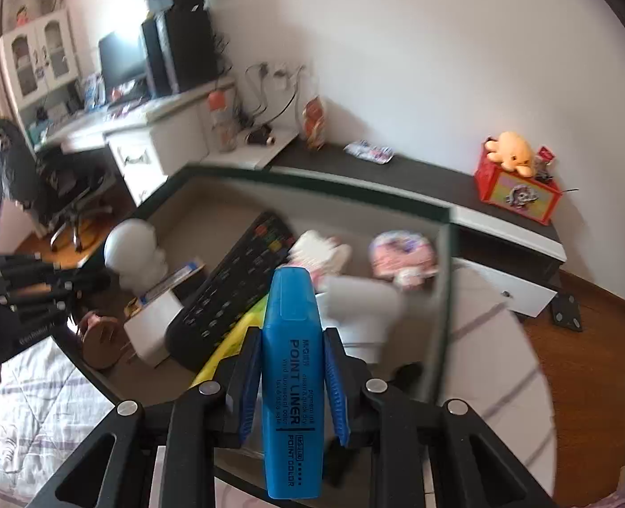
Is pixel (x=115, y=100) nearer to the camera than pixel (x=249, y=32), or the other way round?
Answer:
pixel (x=249, y=32)
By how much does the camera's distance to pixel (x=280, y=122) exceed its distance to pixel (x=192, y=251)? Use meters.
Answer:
0.918 metres
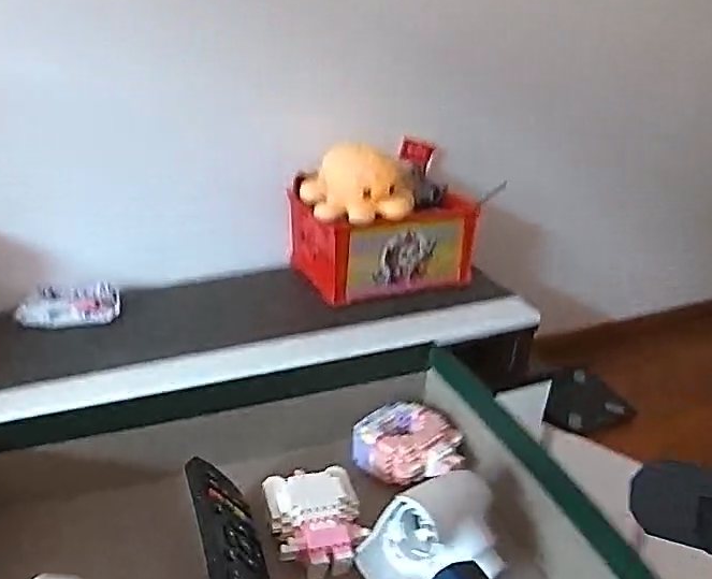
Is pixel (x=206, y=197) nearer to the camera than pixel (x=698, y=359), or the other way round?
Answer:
pixel (x=206, y=197)
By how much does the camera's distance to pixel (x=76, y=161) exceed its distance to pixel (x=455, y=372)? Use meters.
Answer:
0.746 metres
